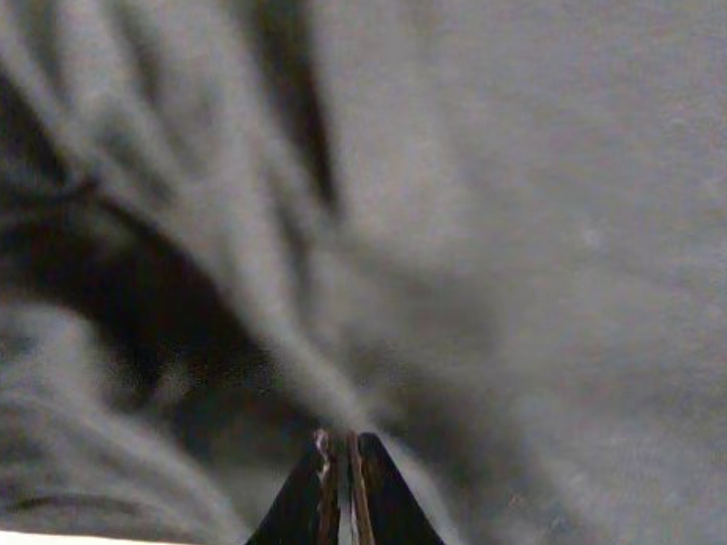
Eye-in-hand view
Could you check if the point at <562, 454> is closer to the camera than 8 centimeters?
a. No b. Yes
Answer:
a.
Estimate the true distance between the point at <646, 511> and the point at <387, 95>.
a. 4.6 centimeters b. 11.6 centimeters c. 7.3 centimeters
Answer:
b.
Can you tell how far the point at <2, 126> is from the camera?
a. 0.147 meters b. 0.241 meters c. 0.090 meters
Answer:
a.
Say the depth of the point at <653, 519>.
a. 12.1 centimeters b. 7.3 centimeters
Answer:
a.
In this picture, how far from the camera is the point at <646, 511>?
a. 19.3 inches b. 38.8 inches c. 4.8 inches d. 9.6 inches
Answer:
c.
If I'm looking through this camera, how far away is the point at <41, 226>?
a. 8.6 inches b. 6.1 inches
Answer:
b.
